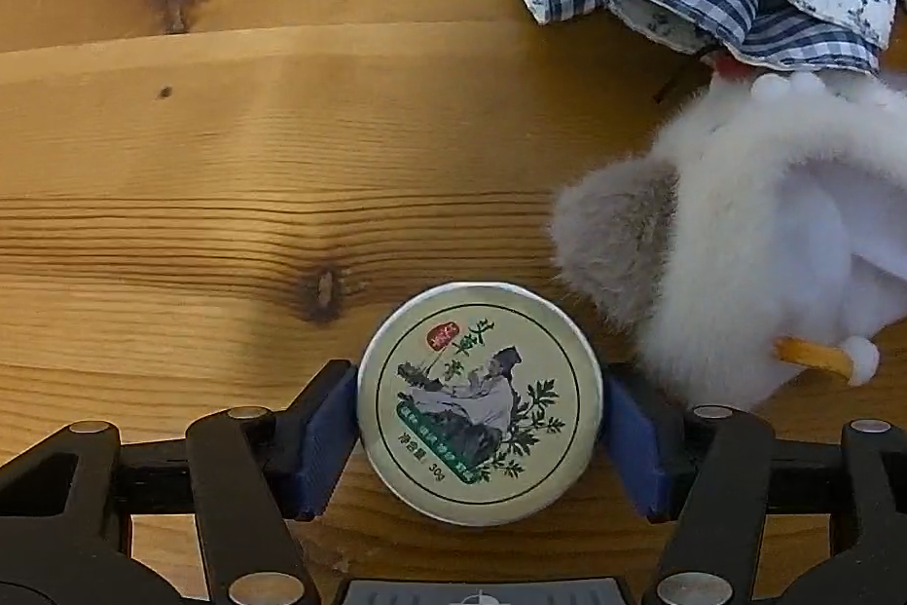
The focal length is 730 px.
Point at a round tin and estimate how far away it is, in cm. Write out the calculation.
Location: (481, 387)
Opposite edges: (358, 404), (601, 404)
Size in the image = 601 - 358 = 243 px
Physical size ≈ 4.4 cm
Depth = focal length · physical size / size in the image = 730 · 4.4 / 243 = 13.2 cm
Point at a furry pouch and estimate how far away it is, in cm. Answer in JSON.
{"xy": [800, 211], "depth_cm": 15.5}
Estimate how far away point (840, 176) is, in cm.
15.5
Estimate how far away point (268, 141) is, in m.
0.203
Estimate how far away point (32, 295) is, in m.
0.190
